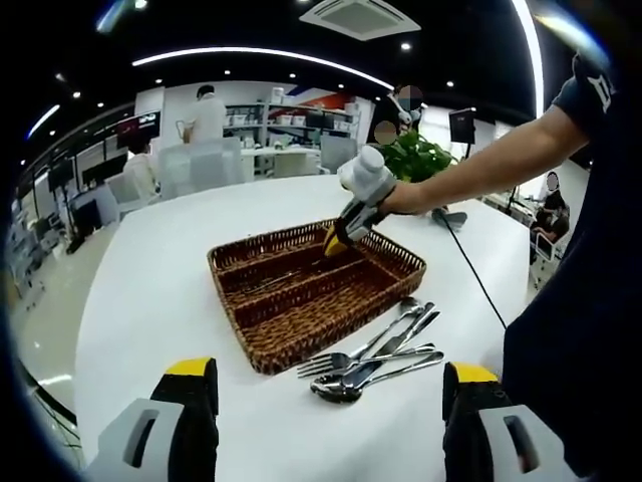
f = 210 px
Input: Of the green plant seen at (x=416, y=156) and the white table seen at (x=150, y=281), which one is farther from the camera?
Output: green plant
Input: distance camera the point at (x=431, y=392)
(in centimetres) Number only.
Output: 21.6
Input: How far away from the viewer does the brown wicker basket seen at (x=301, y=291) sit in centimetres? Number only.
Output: 31.2
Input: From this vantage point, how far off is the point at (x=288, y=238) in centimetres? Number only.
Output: 45.3
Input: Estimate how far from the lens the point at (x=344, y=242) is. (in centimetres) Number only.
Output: 37.3
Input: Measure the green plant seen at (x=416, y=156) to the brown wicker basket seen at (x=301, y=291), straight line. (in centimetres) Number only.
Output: 62.1
